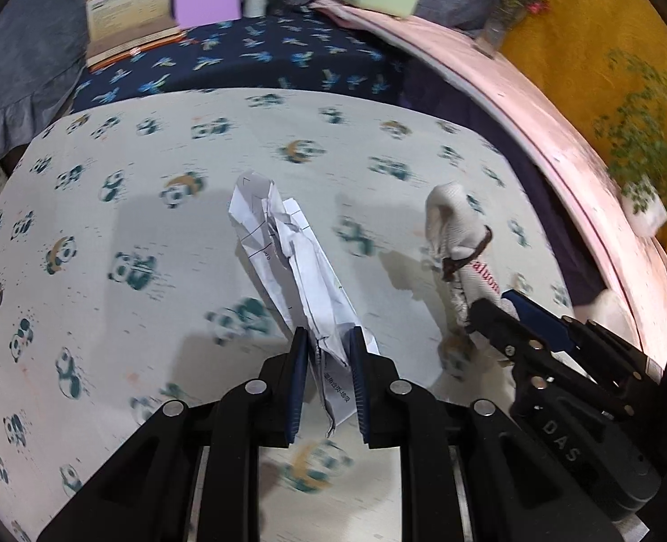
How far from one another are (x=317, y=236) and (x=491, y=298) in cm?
11.5

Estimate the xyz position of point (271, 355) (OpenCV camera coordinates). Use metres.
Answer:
(-0.034, 0.046, 0.143)

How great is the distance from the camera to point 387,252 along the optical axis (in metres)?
0.19

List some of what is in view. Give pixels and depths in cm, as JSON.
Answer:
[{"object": "crumpled paper", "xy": [282, 259], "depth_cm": 12.9}]

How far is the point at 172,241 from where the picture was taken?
0.16 metres

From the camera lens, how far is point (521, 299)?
140mm

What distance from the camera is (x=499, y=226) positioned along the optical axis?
23.5 cm

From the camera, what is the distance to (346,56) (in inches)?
16.83

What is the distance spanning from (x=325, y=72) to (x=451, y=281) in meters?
0.50

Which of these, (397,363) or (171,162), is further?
(171,162)

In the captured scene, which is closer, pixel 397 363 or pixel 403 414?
pixel 403 414

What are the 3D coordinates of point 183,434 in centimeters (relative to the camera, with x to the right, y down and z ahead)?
(-4.0, 4.4, 5.7)

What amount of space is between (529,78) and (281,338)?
1228mm

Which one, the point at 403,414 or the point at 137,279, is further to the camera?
the point at 137,279

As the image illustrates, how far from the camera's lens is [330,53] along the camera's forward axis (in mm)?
412

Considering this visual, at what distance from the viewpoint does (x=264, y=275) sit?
5.43 inches

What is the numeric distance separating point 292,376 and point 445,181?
23.0cm

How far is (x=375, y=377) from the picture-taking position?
0.08 m
